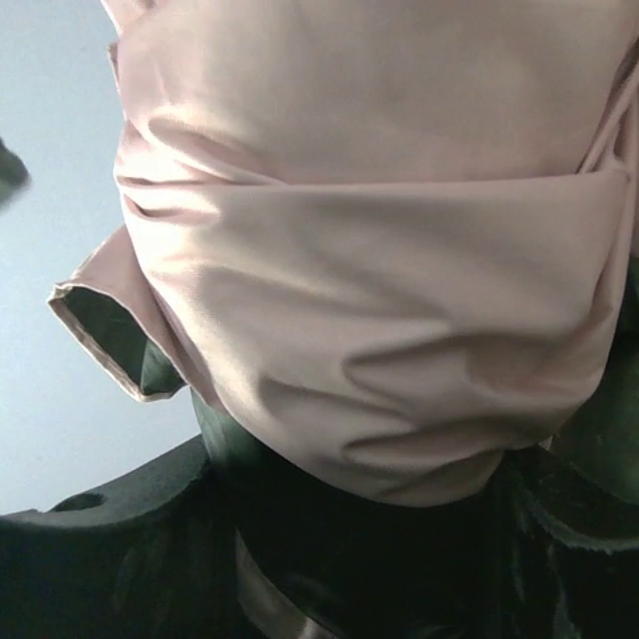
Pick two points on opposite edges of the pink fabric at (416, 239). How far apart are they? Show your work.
True size ≈ 6.7 cm
Edge pixels: (124, 209), (626, 262)
Size in pixels = √((626 - 124)² + (262 - 209)²) = 505 px
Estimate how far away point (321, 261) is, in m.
0.069
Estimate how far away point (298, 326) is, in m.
0.072
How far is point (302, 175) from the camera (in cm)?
6.7
